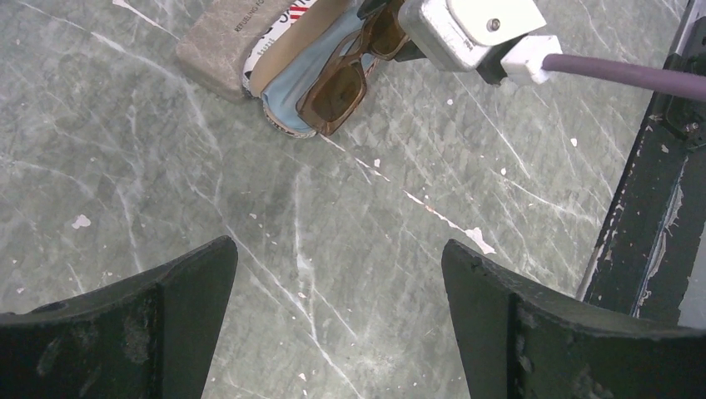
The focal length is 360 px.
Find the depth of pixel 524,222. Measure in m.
0.382 meters

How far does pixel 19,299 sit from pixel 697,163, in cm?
72.2 centimeters

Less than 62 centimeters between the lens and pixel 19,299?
yes

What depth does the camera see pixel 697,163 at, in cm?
44.8 centimeters

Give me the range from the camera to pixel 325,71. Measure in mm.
302 millimeters

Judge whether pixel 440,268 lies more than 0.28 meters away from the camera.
yes

